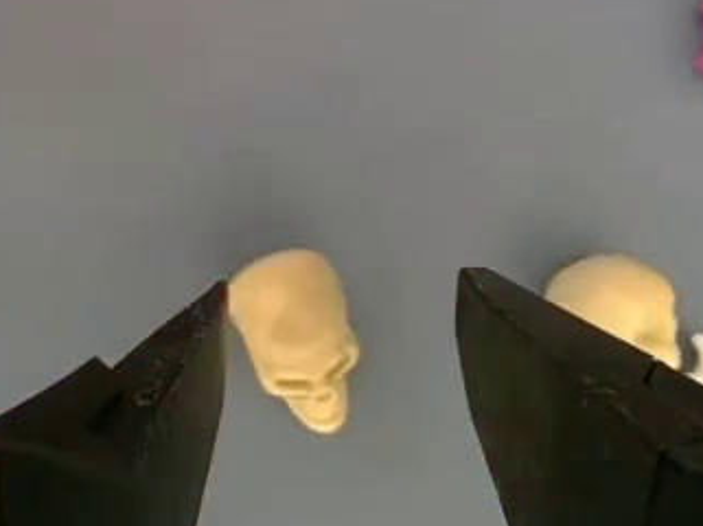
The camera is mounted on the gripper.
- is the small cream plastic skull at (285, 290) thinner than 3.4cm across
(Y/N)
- Y
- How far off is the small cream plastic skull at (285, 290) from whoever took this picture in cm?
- That's 11.7cm.
